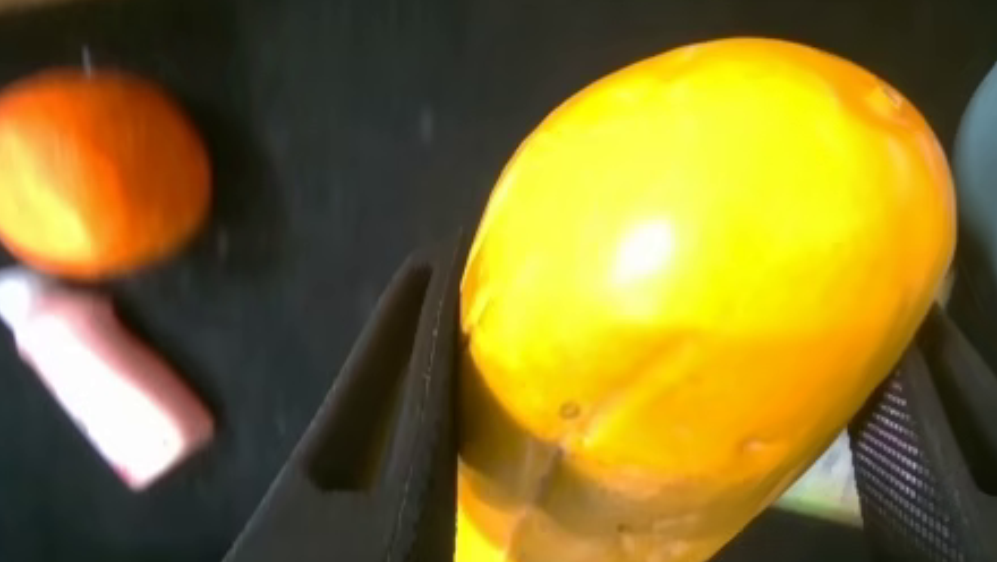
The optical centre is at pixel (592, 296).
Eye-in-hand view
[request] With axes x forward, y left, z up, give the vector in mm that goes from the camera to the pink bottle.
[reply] (338, 218, -45)
